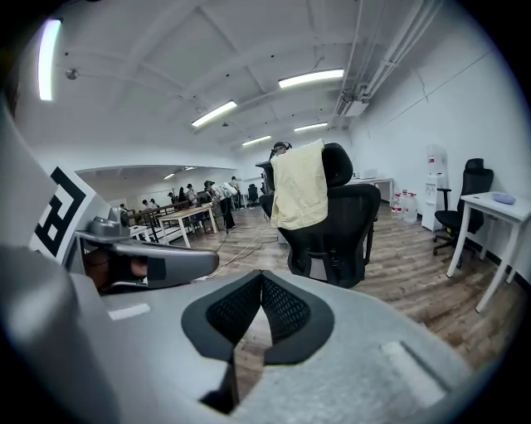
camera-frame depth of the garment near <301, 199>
28.5 cm

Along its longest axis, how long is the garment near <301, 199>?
19.4 cm

